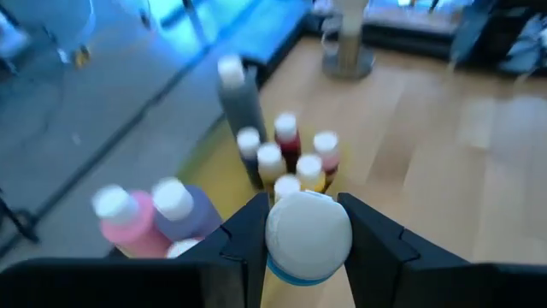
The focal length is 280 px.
If fog creeps into the image from the bottom edge, which of the white cap near 173,200 or the tall grey squeeze bottle near 238,90 is swallowed first?
Answer:
The white cap.
Making a collage where they overlap and the real depth order is kept, which of the white cap near 173,200 or the tall grey squeeze bottle near 238,90 goes behind?
Answer:
The tall grey squeeze bottle.
